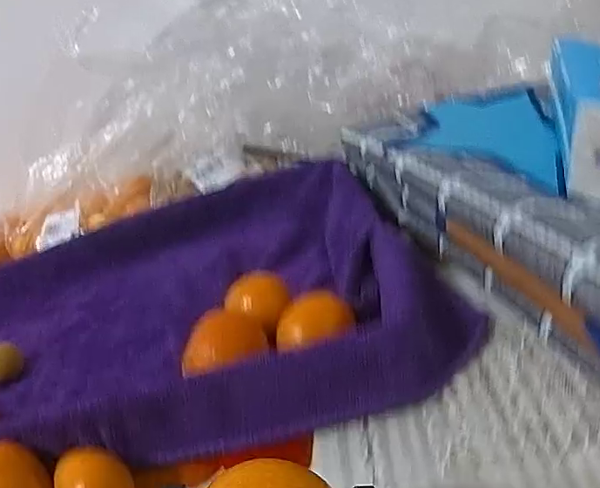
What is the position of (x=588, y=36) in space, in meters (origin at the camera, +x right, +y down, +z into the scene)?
(0.297, -0.233, 0.477)

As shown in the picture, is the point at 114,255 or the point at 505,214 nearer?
the point at 505,214

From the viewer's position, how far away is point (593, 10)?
477 millimetres

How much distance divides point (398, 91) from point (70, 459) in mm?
382

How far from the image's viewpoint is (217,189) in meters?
0.384

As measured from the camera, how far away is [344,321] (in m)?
0.224

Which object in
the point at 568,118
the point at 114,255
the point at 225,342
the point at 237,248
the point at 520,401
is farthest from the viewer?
the point at 114,255

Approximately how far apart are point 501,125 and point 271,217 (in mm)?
172

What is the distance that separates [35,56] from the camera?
1.625 ft

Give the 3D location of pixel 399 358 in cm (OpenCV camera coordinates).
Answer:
(3.8, 4.3, 19.8)

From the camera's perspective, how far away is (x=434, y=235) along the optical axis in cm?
29.0

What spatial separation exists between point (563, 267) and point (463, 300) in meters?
0.065

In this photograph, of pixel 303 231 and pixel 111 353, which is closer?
pixel 111 353

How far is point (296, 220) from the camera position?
0.350 m

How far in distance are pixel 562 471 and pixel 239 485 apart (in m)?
0.123

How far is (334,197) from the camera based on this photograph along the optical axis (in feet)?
1.086

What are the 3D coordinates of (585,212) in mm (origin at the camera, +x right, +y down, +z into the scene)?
(141, -22, 240)

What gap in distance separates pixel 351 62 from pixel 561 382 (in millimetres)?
358

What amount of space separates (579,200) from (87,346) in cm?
29.6

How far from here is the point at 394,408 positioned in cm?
20.3

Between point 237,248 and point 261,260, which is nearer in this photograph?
point 261,260

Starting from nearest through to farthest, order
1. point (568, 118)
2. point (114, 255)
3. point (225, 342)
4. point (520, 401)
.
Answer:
1. point (520, 401)
2. point (225, 342)
3. point (568, 118)
4. point (114, 255)

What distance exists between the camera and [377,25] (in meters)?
0.472
